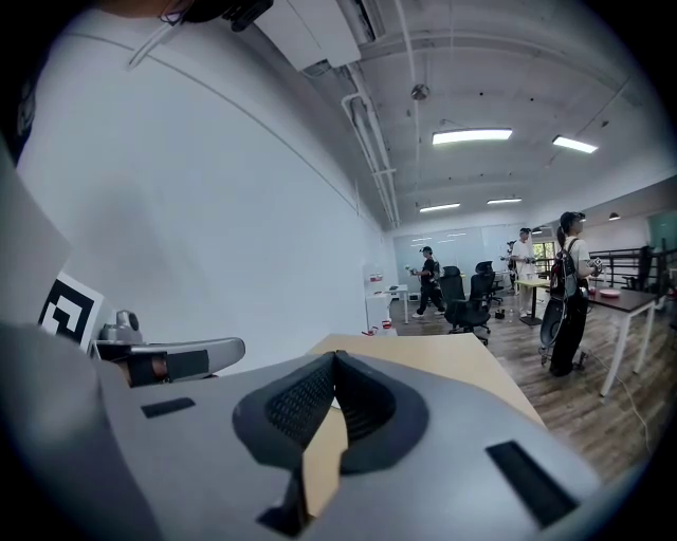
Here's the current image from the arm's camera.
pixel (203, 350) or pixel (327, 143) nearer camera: Pixel (203, 350).
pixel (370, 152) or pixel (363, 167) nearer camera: Pixel (370, 152).
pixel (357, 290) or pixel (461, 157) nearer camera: Pixel (357, 290).
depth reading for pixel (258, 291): 0.6 meters.
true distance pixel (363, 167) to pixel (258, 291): 3.2 meters.
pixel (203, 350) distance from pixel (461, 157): 4.5 meters.
